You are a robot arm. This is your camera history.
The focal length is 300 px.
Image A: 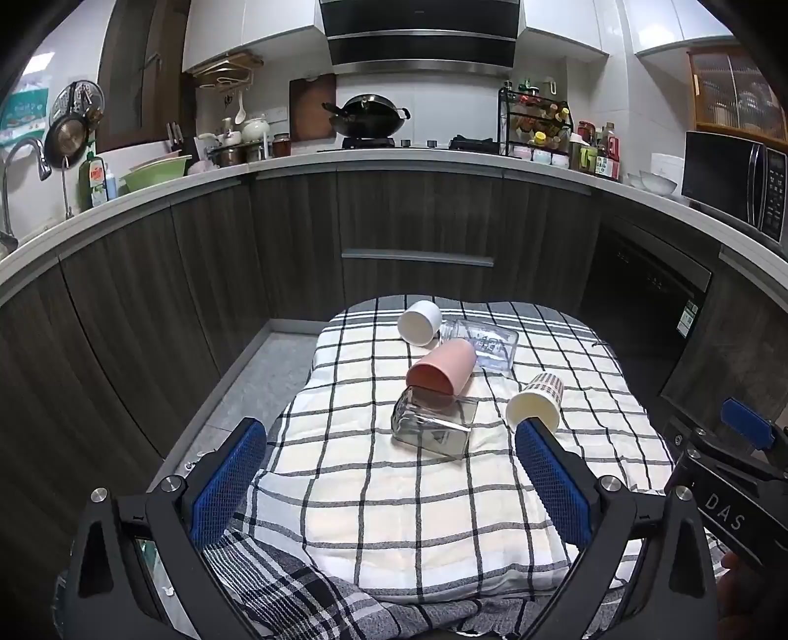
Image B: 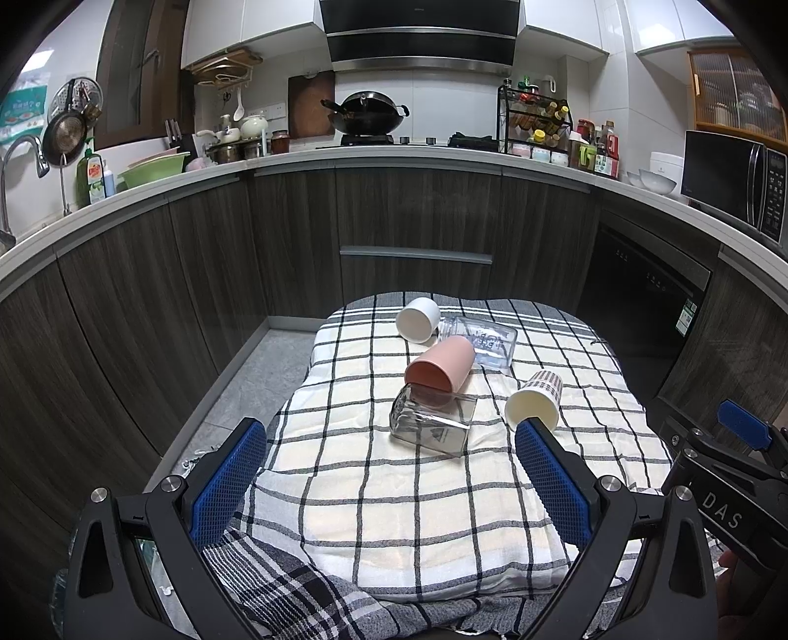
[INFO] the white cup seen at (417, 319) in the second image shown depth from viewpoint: 20 inches.
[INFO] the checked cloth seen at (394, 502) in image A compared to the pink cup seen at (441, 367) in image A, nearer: The checked cloth.
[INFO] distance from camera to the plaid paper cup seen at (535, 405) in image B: 13 inches.
